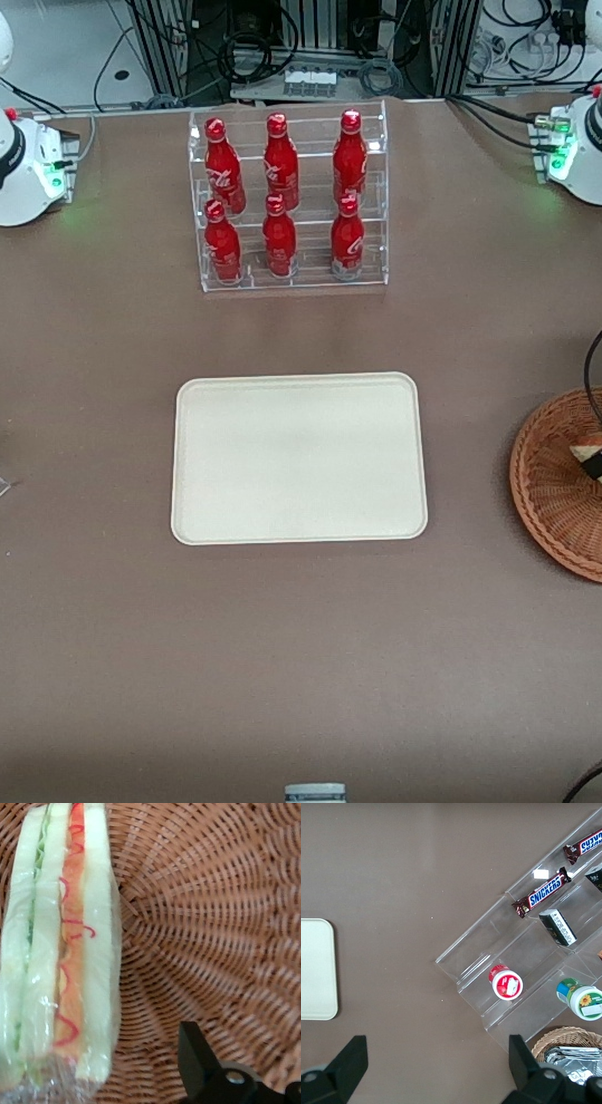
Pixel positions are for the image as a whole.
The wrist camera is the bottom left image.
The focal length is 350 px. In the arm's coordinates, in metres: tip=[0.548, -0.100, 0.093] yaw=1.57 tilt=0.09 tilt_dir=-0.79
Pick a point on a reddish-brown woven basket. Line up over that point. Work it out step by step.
Reddish-brown woven basket: at (245, 876)
Going straight down, the gripper lands at: (79, 1026)
Error right in the picture: about 0.098 m
Error up in the picture: about 0.062 m
Picture right, in the arm's axes = (cos(yaw), sin(yaw)) = (cos(1.57), sin(1.57)) = (0.001, 1.000)
Picture up, in the arm's axes = (-sin(yaw), cos(yaw)) = (-1.000, 0.001)
Move = error right * picture right + error up * picture up = 0.098 * (0.001, 1.000) + 0.062 * (-1.000, 0.001) = (-0.062, 0.098) m
Target = tip + move = (0.548, -0.100) + (-0.062, 0.098) = (0.486, -0.002) m
Distance to move = sqrt((-0.062)^2 + 0.098^2) = 0.116 m
Lined up already (within 0.02 m)? 0.116 >= 0.02, so no
